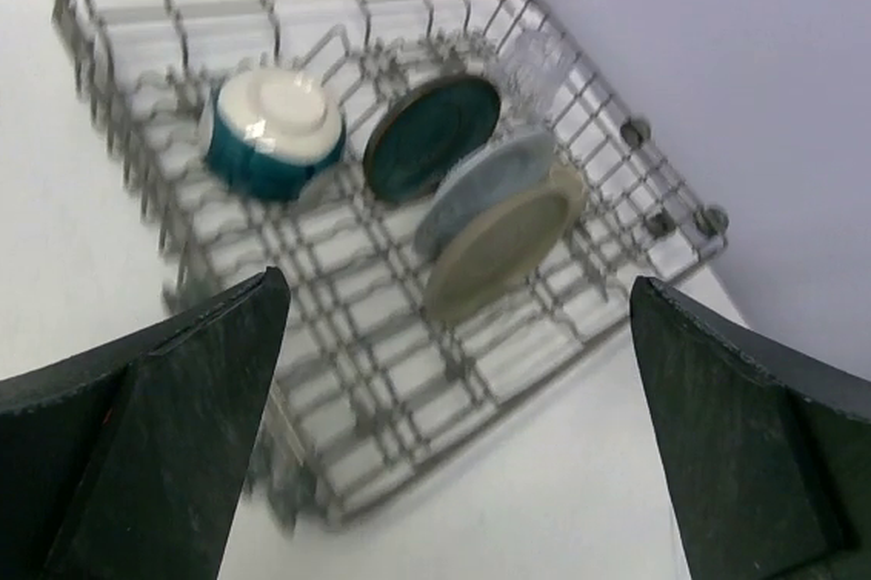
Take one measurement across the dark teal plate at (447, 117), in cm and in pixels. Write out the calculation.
Actual size ≈ 13.0 cm
Opposite edges: (370, 187), (487, 80)
Size in pixels = √((487 - 370)² + (187 - 80)²) = 159 px
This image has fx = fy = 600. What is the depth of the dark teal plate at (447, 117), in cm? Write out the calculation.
Distance = focal length × actual size / size in pixels = 600 × 13.0 / 159 = 49.1 cm
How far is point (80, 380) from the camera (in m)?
0.081
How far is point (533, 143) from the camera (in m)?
0.474
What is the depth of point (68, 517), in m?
0.072
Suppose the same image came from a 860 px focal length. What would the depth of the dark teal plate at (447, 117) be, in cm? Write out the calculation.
Distance = focal length × actual size / size in pixels = 860 × 13.0 / 159 = 70.3 cm
